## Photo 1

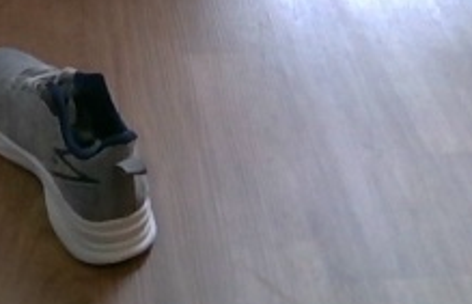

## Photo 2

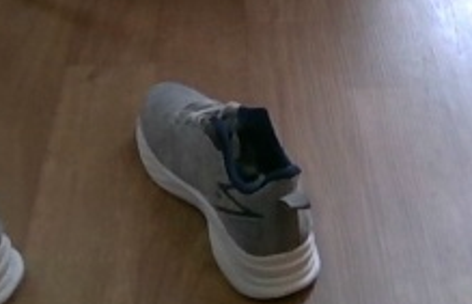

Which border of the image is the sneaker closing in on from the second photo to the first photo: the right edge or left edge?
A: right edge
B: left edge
B
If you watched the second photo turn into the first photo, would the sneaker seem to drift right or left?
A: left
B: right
A
